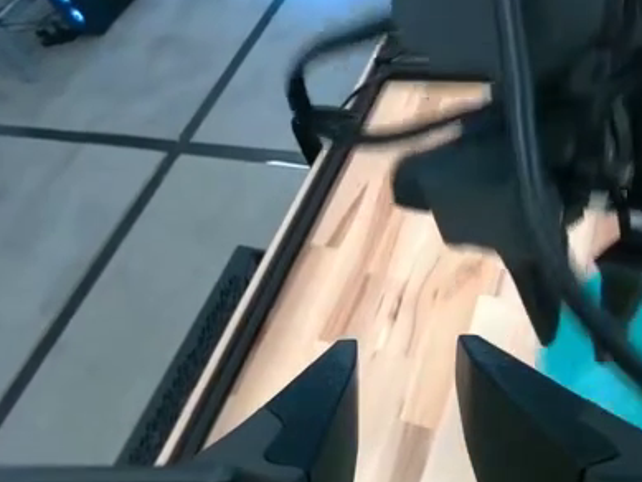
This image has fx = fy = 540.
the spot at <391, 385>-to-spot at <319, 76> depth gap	1.82 meters
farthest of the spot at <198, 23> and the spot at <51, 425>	the spot at <198, 23>
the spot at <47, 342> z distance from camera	1.98 meters
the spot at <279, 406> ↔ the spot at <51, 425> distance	1.97 meters
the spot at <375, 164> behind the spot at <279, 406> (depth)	0.63 meters
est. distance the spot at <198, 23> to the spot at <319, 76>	1.05 meters
